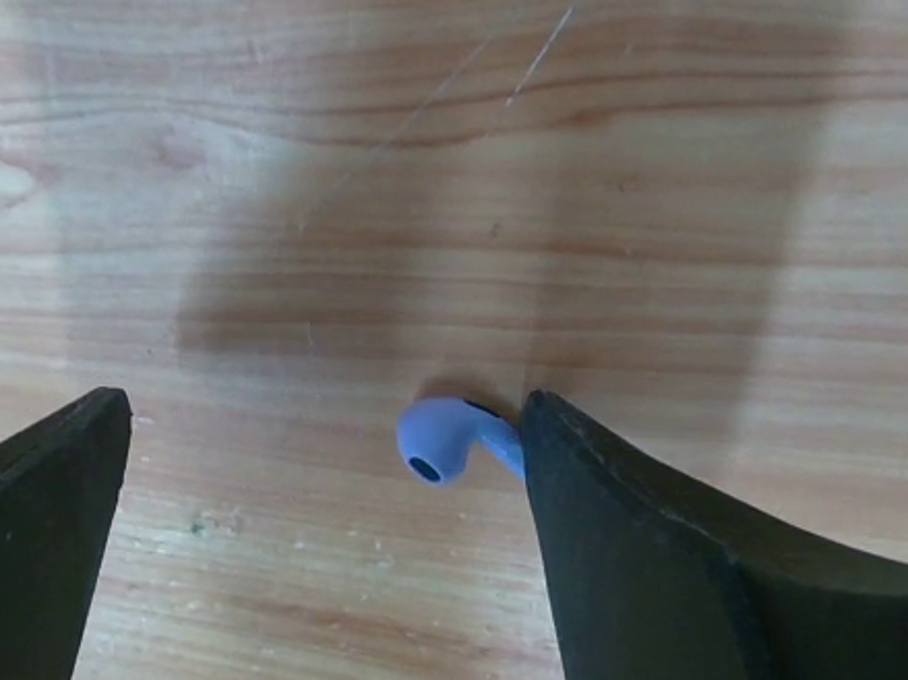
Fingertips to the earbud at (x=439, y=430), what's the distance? My estimate: 2.2 cm.
